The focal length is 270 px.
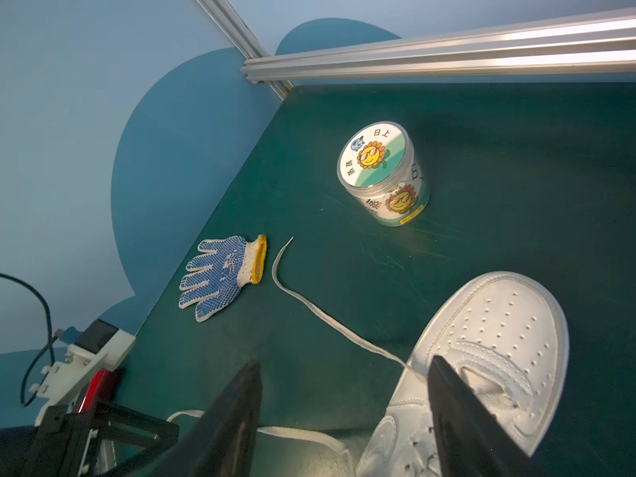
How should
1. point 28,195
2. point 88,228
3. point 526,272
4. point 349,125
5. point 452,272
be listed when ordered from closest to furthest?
point 526,272 → point 452,272 → point 349,125 → point 28,195 → point 88,228

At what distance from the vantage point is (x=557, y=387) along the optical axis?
16.4cm

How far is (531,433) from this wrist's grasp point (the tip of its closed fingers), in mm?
148

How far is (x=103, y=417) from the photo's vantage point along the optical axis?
249 millimetres

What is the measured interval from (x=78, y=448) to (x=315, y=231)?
0.291 metres

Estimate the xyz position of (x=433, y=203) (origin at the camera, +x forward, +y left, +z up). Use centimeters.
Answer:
(30.3, -13.7, 3.9)

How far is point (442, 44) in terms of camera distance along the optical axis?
0.897 feet

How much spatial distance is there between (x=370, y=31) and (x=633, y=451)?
0.477 m

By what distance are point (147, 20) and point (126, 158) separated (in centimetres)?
23.4

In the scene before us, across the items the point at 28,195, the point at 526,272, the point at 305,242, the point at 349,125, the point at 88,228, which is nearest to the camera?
the point at 526,272

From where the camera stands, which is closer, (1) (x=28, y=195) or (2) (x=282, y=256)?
(2) (x=282, y=256)

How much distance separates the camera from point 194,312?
1.648 feet

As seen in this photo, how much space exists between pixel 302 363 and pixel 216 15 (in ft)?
2.001

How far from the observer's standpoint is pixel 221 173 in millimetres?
638

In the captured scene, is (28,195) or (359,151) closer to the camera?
(359,151)

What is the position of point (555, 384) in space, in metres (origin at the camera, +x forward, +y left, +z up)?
(0.162, -0.150, -0.085)

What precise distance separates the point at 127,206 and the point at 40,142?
149 mm

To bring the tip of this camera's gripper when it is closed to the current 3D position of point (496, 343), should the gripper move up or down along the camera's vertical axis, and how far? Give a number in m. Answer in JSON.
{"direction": "down", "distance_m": 0.023}

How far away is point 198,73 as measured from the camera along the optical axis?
54.9 cm

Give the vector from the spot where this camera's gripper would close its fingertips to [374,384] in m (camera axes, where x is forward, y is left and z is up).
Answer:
(0.175, -0.051, -0.092)

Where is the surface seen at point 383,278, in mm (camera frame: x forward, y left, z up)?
(307, -77, -41)

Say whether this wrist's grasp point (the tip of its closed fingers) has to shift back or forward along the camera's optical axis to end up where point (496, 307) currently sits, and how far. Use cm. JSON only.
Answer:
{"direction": "forward", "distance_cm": 9.1}

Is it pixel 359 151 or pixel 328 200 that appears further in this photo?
pixel 328 200

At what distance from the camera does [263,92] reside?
0.635 m

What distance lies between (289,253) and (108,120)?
15.86 inches

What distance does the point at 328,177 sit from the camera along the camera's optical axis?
42.5cm

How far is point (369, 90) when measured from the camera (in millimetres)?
442
